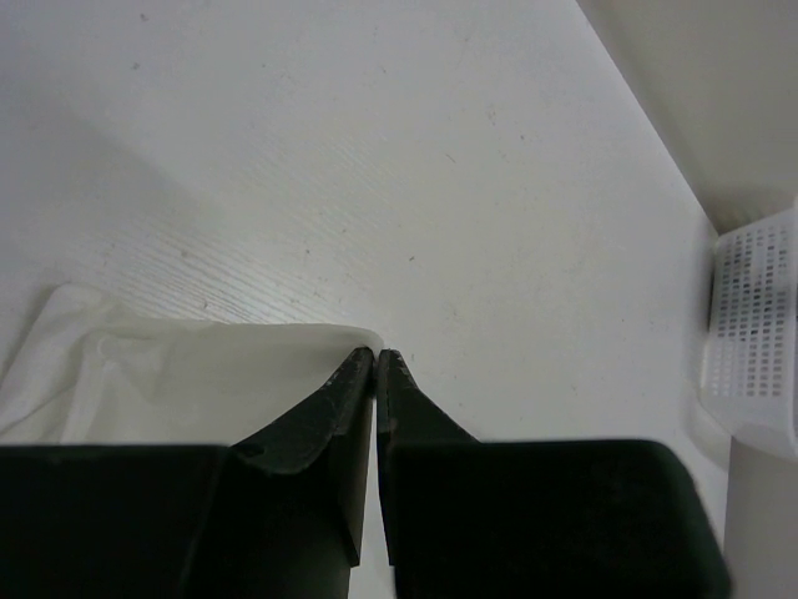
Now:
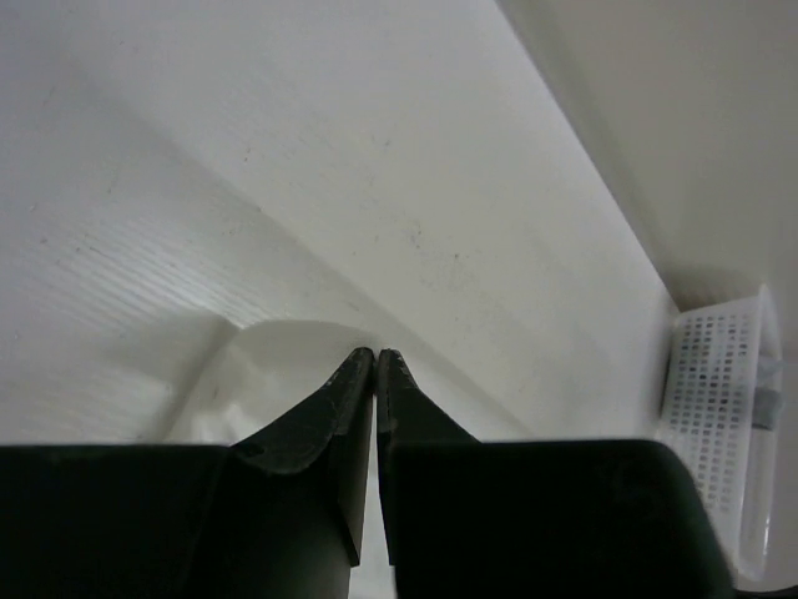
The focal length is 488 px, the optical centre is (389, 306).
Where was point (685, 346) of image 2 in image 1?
[727, 262]
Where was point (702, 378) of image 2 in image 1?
[746, 287]
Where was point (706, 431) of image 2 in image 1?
[753, 330]
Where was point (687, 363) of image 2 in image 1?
[730, 277]
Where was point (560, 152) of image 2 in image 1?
[599, 70]
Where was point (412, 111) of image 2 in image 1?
[482, 17]
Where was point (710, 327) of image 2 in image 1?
[749, 242]
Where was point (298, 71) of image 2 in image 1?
out of view
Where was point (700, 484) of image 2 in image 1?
[751, 377]
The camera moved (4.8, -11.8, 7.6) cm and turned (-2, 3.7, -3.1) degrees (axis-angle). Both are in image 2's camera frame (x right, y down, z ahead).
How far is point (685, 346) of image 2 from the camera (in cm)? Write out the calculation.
Same point in image 1: (727, 262)
Lens distortion: small
With the camera's turn undone = (727, 262) rotated by (2, -3.7, 3.1) degrees = (685, 264)
Disparity in y = 264 - 346 = -82 px
Pixels from centre = 264 - 306 = -42 px
Depth = (focal length * move down - pixels from centre * move ahead) / disparity = (488 * (-11.8) - (-42) * 7.6) / (-82) = (-5758.4 - (-319.2)) / (-82) = -5439.2 / (-82) = 66.3 cm
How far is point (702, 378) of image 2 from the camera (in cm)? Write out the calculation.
Same point in image 1: (746, 287)
Lens distortion: small
With the camera's turn undone = (746, 287) rotated by (2, -3.7, 3.1) degrees = (701, 289)
Disparity in y = 289 - 378 = -89 px
Pixels from centre = 289 - 306 = -17 px
Depth = (focal length * move down - pixels from centre * move ahead) / disparity = (488 * (-11.8) - (-17) * 7.6) / (-89) = (-5758.4 - (-129.2)) / (-89) = -5629.2 / (-89) = 63.2 cm
